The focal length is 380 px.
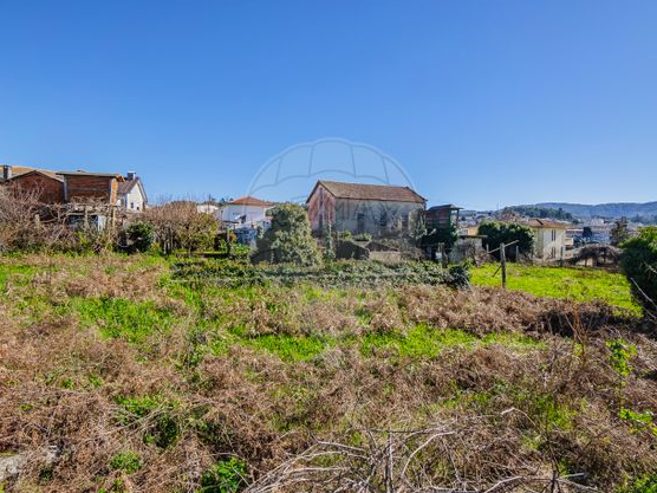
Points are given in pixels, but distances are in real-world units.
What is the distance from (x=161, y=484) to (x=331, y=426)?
1554 millimetres

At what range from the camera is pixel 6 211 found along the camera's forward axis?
52.1 feet

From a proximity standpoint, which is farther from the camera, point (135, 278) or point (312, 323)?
point (135, 278)

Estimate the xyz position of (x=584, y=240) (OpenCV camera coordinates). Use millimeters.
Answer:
(27711, -576, 40588)

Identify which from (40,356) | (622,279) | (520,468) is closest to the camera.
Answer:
(520,468)

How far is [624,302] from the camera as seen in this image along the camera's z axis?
10512 millimetres

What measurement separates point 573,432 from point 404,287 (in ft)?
21.3

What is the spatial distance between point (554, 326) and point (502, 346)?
8.98 feet

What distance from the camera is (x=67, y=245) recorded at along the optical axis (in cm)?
1547

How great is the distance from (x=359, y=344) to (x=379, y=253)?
33.9 feet

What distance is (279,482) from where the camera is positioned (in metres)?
2.10

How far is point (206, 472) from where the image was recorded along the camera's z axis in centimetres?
311

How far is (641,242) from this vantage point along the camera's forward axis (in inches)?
341

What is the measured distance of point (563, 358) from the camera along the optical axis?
512 centimetres

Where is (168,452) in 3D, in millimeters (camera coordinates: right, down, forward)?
(-1403, 1808, 3295)

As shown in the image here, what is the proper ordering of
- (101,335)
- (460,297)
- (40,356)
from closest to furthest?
1. (40,356)
2. (101,335)
3. (460,297)

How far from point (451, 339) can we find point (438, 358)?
1328mm

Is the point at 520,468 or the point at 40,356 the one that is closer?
the point at 520,468

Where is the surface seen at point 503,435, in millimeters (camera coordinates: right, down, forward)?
(1525, 1646, 3235)

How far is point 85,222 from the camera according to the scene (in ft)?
58.2

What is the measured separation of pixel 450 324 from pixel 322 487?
5810mm

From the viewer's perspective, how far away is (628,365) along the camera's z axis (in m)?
4.89
